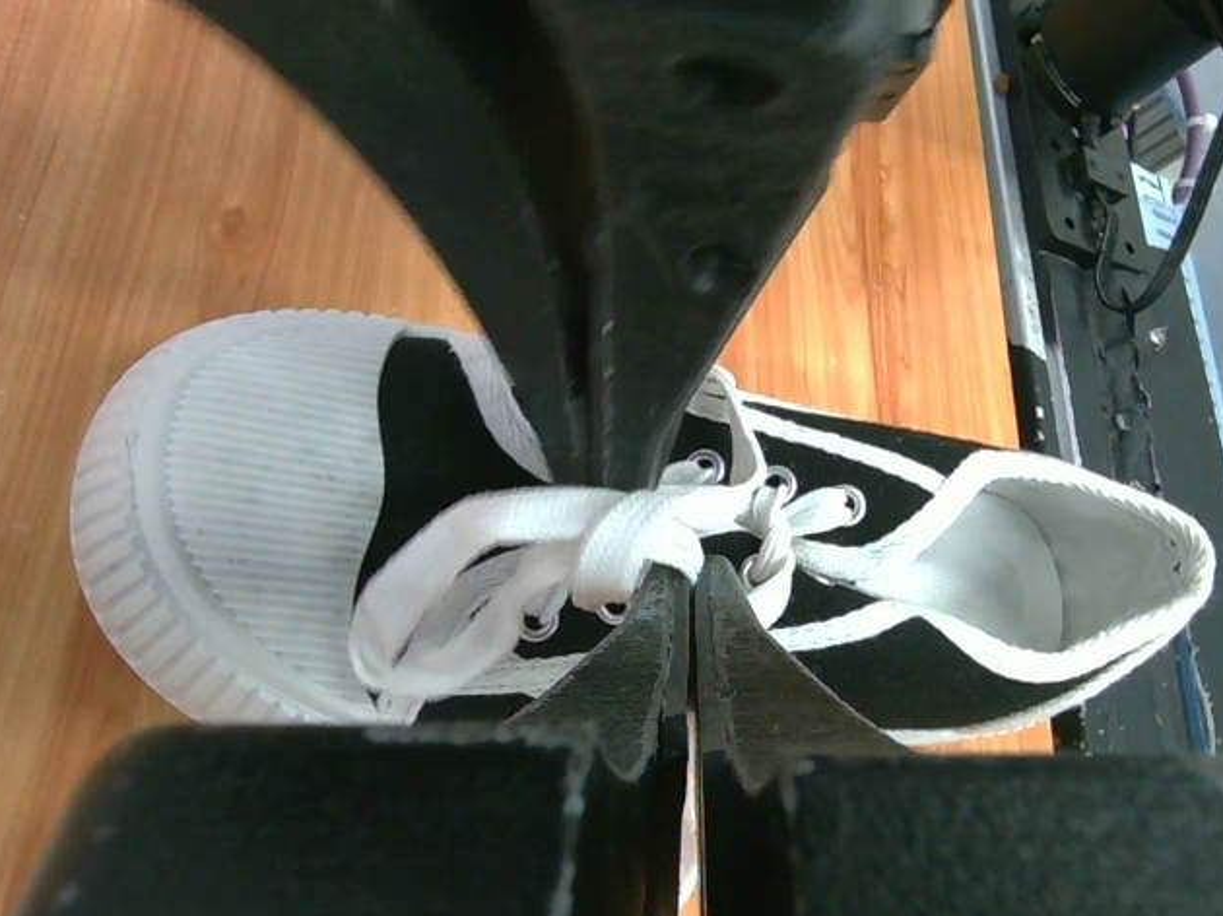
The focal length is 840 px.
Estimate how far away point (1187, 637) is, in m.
0.323
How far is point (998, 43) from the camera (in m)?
0.384
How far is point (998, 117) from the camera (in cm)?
36.8
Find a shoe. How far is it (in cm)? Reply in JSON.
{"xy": [346, 567], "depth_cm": 14.9}
